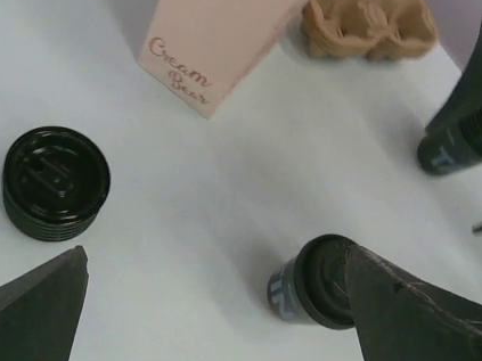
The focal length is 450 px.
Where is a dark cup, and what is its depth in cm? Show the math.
Pixel: (308, 290)
Opposite edges: (310, 241), (310, 323)
Apparent size = 323 − 241 = 82 px
Actual size ≈ 7.6 cm
Distance from the camera = focal length × actual size / apparent size = 450 × 7.6 / 82 = 41.7 cm
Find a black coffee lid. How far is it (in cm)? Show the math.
Pixel: (57, 178)
Opposite edges: (2, 183), (109, 183)
Apparent size = 109 − 2 = 107 px
Actual size ≈ 8.8 cm
Distance from the camera = focal length × actual size / apparent size = 450 × 8.8 / 107 = 37.0 cm
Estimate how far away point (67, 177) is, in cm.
39.9
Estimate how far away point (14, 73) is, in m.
0.48
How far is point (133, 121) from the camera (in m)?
0.51
